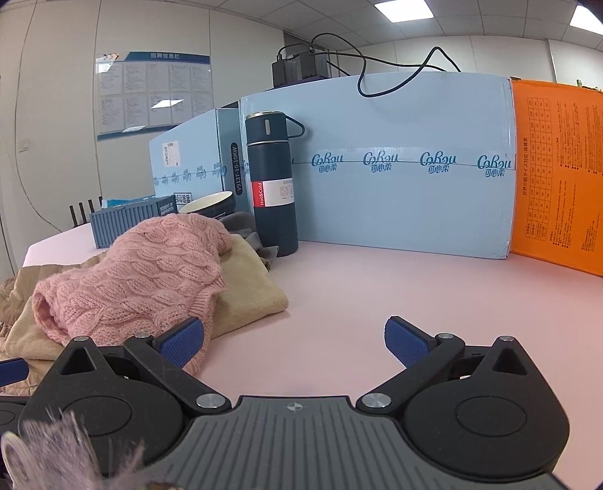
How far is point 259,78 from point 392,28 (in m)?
1.992

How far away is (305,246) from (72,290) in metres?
0.365

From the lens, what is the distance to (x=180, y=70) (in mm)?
2137

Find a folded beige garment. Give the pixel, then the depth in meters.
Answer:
(248, 290), 0.283 meters

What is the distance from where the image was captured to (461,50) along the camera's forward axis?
252.8 centimetres

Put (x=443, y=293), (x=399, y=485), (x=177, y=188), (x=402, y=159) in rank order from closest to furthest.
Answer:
(x=399, y=485) → (x=443, y=293) → (x=402, y=159) → (x=177, y=188)

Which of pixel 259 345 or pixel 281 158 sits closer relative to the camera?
pixel 259 345

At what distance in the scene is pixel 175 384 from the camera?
0.063 meters

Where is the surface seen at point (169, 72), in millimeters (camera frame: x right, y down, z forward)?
(-1198, -1715, 2061)

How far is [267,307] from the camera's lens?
273mm

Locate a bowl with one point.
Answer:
(207, 205)

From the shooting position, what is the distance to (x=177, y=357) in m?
0.100

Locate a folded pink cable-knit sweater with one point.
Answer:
(139, 279)

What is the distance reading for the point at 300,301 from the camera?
311 millimetres

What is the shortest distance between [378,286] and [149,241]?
26.2 centimetres

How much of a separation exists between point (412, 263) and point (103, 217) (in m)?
0.660

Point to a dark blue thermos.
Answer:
(271,181)

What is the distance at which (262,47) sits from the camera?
9.221 feet

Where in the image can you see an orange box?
(558, 170)

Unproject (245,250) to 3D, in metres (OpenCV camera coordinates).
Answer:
(-0.061, -0.003, 0.332)

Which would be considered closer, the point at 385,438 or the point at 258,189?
the point at 385,438

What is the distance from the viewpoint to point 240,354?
22.8 cm

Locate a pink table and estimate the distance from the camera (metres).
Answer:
(396,287), 0.320 metres
